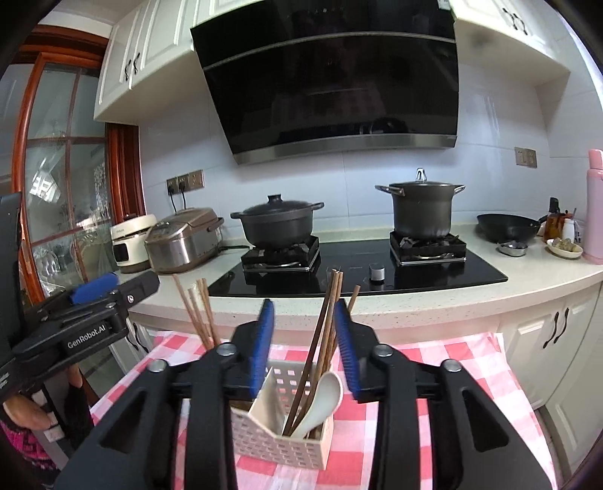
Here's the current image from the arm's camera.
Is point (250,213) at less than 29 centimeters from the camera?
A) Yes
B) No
B
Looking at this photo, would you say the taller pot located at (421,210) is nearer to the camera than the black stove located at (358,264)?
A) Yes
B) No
A
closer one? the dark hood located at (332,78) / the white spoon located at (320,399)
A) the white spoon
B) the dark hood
A
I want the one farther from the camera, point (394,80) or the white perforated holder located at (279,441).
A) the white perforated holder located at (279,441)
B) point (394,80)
B
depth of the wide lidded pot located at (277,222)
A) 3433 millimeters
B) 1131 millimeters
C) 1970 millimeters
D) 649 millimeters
D
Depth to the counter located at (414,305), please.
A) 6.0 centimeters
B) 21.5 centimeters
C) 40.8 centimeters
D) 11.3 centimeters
C
